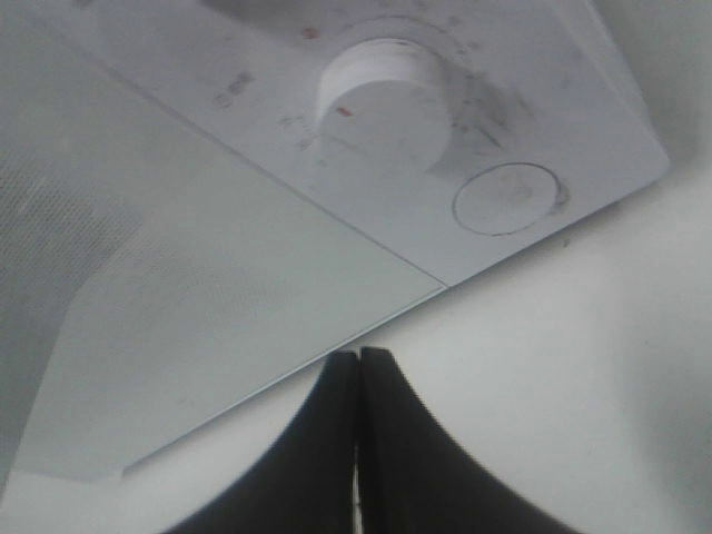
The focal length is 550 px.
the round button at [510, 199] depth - 19.3cm
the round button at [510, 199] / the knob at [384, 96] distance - 7.5cm
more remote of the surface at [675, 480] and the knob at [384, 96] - the surface at [675, 480]
